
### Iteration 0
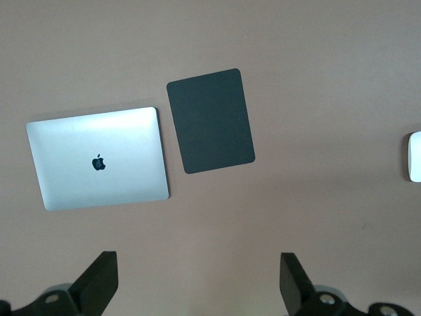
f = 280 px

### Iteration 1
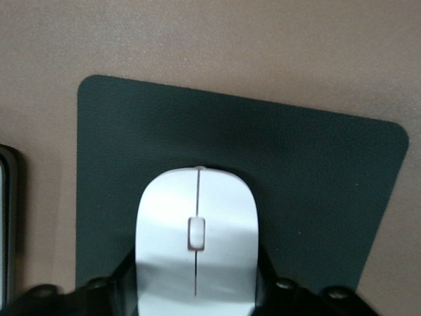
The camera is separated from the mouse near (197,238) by 130 mm.
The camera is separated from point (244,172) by 143 mm.

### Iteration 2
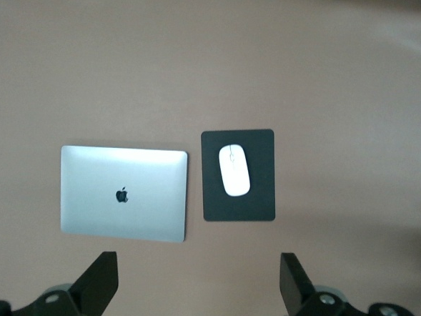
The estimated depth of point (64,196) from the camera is 669 mm.

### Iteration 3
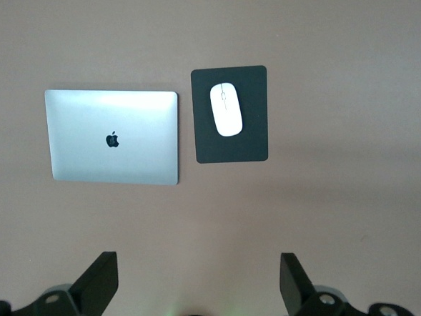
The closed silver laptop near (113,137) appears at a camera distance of 639 mm.
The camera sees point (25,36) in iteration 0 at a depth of 612 mm.
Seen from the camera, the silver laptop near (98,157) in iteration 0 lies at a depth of 638 mm.
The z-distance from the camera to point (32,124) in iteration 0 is 637 mm.
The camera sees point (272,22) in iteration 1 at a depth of 125 mm.
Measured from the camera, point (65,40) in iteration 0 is 608 mm away.
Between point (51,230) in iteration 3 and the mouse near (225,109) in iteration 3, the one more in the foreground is the mouse near (225,109) in iteration 3.
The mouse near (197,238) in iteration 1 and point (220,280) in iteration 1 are 23 mm apart.
